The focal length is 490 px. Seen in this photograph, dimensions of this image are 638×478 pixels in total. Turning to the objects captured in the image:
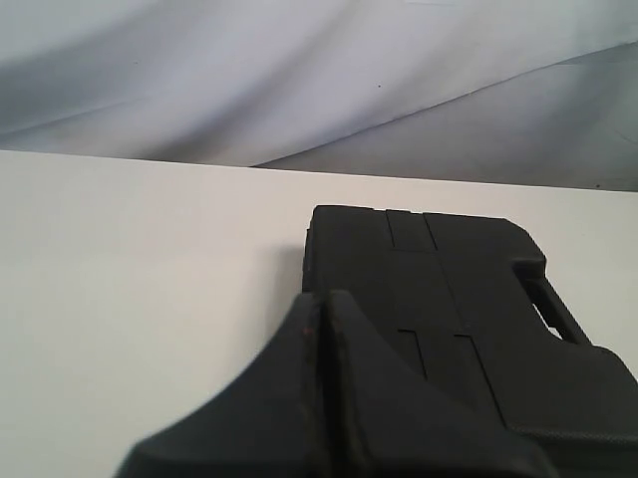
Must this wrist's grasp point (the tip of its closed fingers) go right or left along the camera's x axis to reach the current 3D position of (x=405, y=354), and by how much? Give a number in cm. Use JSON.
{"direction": "right", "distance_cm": 5.4}

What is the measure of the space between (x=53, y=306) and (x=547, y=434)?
386mm

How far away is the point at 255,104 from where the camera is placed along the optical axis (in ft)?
2.992

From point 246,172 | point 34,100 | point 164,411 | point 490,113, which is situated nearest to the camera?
point 164,411

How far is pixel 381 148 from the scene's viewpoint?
98.8 centimetres

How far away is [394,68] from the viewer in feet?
2.964

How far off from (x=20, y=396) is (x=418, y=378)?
35.9 centimetres

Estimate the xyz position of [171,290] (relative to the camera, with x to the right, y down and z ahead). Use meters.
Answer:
(-0.134, 0.067, 0.453)

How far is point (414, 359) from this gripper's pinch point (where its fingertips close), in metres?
0.205

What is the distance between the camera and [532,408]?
11.14 inches

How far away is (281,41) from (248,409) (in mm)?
868

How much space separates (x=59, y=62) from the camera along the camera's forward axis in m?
0.854

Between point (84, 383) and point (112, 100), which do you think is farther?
point (112, 100)

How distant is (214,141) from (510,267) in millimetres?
664

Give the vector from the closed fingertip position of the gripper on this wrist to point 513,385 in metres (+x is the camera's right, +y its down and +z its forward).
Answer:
(0.116, 0.069, 0.177)

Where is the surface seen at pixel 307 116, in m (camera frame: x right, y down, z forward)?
(-0.019, -0.193, 0.935)

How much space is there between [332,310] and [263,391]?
0.036m

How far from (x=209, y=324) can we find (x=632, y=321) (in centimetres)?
38.1

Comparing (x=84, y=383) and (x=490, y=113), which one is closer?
(x=84, y=383)

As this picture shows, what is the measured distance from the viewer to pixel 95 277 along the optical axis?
1.518ft

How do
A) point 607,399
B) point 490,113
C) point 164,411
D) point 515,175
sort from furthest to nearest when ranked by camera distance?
1. point 515,175
2. point 490,113
3. point 164,411
4. point 607,399

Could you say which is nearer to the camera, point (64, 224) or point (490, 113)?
point (64, 224)

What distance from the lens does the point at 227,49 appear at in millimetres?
863

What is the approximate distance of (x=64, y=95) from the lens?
0.886 m

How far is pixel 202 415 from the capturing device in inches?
2.59

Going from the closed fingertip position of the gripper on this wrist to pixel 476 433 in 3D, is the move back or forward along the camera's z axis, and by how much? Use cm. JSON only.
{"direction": "back", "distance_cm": 6.0}

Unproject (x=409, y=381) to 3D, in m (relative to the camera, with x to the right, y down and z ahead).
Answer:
(0.014, 0.026, 0.077)
